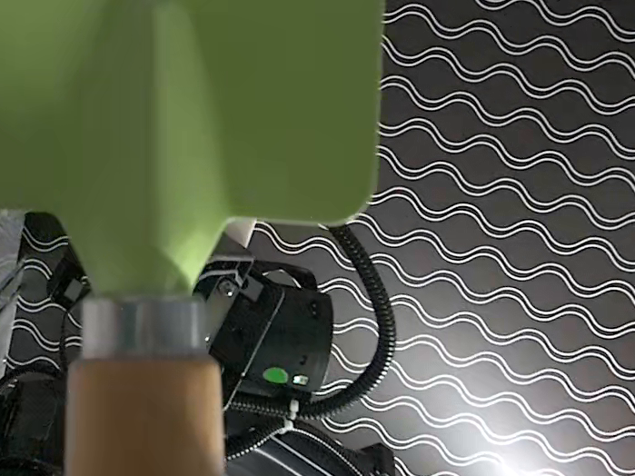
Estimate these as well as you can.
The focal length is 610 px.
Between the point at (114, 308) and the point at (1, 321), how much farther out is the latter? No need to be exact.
0.61 metres

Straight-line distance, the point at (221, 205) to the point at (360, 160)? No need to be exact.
0.02 metres

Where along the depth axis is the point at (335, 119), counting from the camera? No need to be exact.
0.10 metres

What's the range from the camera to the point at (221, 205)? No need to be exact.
0.10 metres

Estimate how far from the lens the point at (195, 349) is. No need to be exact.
0.09 metres

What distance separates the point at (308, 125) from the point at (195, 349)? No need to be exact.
0.04 metres

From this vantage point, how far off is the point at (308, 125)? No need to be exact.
0.10 metres

